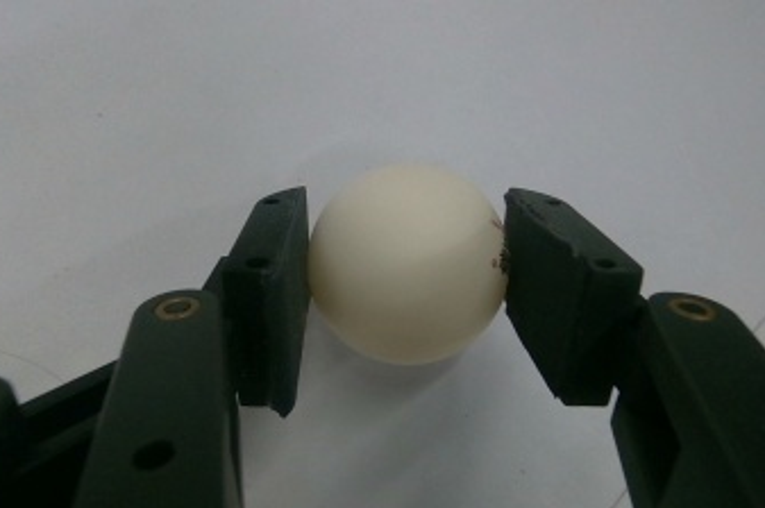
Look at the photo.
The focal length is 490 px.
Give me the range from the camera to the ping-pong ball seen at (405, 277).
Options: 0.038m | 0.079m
0.079m
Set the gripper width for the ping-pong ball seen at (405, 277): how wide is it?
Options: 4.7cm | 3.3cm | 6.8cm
3.3cm
